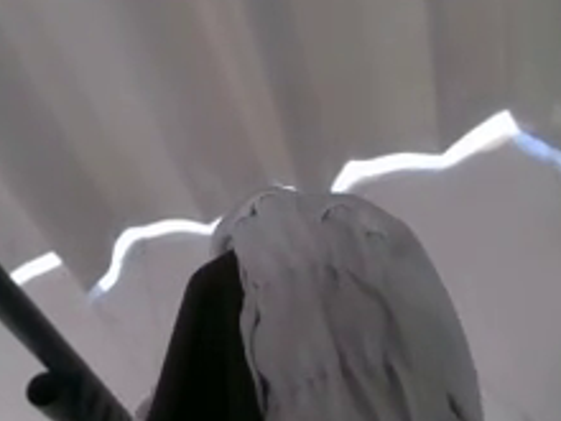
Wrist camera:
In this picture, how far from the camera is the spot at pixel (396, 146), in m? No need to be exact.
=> Approximately 1.4 meters.
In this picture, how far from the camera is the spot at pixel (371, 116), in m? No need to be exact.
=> Approximately 1.4 meters.
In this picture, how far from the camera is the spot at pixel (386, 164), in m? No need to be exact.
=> Approximately 1.5 meters.
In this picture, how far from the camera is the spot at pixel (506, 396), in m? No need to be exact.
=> Approximately 1.2 meters.
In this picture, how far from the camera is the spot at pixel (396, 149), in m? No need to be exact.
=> Approximately 1.5 meters.
